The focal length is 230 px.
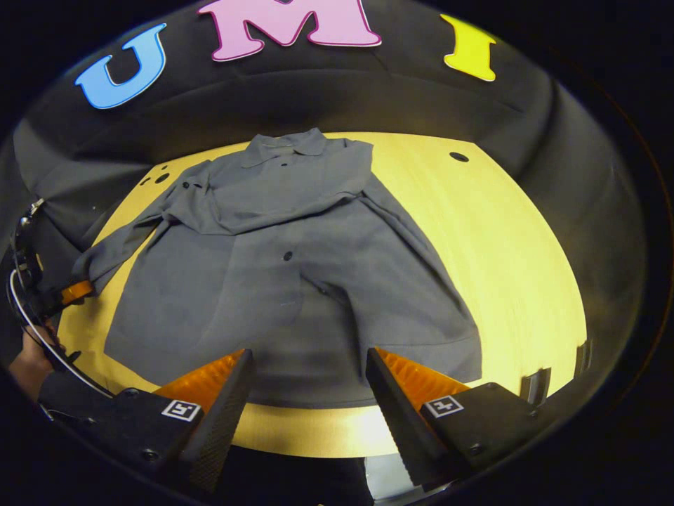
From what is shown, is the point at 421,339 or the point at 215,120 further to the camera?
the point at 215,120

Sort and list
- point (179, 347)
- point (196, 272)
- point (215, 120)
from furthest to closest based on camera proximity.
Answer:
point (215, 120) > point (196, 272) > point (179, 347)

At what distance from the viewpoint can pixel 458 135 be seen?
1.755 ft

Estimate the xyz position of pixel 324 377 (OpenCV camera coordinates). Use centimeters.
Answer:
(-0.9, 14.3, 19.6)

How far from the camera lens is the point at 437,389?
0.084 metres

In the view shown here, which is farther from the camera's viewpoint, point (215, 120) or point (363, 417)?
point (215, 120)

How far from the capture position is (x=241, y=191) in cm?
38.1

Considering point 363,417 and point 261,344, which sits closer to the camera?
point 363,417

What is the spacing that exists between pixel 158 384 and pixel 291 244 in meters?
0.284

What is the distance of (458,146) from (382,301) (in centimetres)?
60.3

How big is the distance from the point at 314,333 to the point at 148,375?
0.768 ft

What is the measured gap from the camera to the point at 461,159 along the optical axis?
1.593 feet

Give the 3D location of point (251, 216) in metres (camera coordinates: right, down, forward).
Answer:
(-0.126, -0.064, 0.314)

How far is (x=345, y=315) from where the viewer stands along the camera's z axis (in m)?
0.241

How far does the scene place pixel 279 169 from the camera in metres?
0.432

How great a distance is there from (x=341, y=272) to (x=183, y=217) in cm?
27.7

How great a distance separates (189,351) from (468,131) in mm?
873

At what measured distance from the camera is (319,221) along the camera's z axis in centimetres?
33.2

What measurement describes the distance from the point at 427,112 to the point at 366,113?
17.3 cm

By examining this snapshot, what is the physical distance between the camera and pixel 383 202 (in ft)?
1.157

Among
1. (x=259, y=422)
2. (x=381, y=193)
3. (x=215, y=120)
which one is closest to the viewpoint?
(x=259, y=422)

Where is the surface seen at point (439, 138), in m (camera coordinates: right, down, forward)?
(0.328, -0.391, 0.556)

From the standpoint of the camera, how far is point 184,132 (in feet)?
1.442
